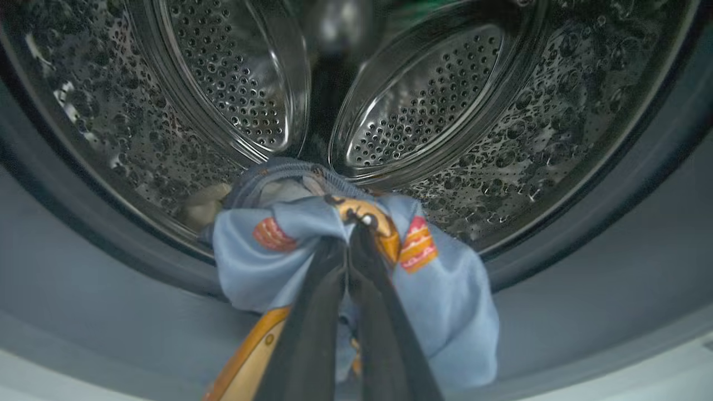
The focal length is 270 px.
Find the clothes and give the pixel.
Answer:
[445,301]

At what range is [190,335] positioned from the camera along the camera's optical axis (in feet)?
0.544

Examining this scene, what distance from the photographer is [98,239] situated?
17.4 centimetres

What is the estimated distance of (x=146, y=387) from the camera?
135 millimetres

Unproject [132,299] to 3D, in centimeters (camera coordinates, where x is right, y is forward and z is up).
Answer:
(-13.5, 16.4, -6.4)

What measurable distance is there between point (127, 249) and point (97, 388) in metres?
0.088

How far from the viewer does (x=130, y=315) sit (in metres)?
0.157

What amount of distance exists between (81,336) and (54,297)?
25 millimetres

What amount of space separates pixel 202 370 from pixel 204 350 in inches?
0.47

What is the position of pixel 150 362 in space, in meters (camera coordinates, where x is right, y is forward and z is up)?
(-0.111, 0.145, -0.091)

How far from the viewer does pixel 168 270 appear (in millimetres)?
191

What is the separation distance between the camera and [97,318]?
145mm

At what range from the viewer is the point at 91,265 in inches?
6.26

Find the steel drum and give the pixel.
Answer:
(233, 83)

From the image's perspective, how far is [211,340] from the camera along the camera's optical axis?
169mm
